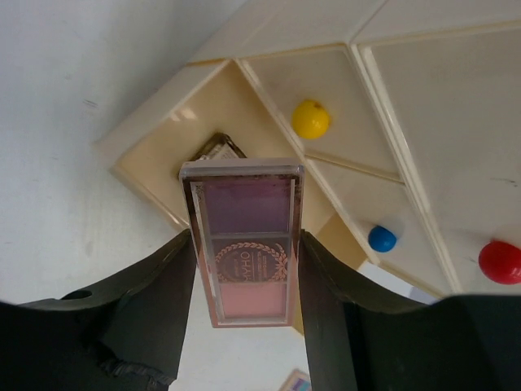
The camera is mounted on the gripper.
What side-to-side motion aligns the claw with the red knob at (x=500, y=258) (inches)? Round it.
Should be 4 in right.
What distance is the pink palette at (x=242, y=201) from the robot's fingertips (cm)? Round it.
Around 3 cm to the pink palette at (x=242, y=201).
